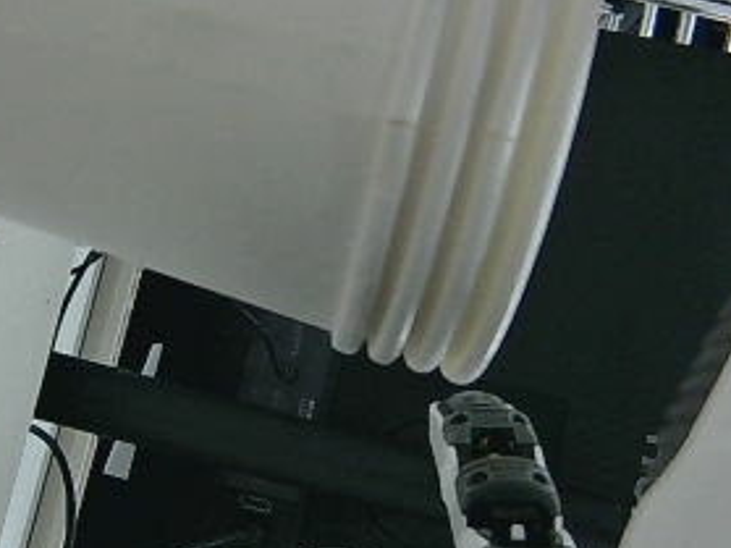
Question: Work out how far the white cups near column 77, row 53 is from the camera's viewpoint. No need to be exact.
Answer: It's about 15 cm away.

Question: The point at column 729, row 431 is it farther from camera than the point at column 617, row 420?
Answer: No

Question: Estimate how far from the lens the point at column 729, row 200 is. No need to be exact.
Answer: Somewhere near 66 cm.

Question: Which is closest to the camera between the point at column 449, row 213 and the point at column 349, row 489?
Answer: The point at column 449, row 213, by the look of it.

Question: the depth at the point at column 420, row 211? No need to be exact.
Answer: The point at column 420, row 211 sits about 15 cm away.

